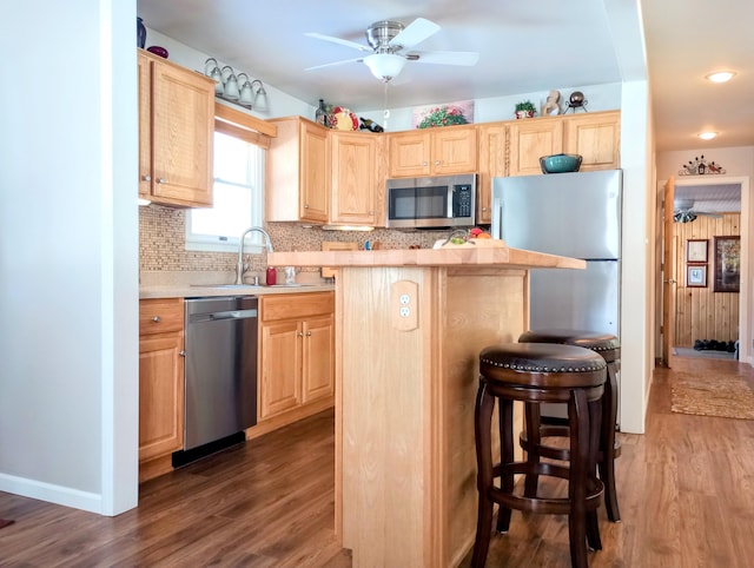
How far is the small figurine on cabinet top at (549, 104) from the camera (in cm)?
426.6
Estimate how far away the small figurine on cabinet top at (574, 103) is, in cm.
420.3
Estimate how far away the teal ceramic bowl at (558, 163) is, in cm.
381.4
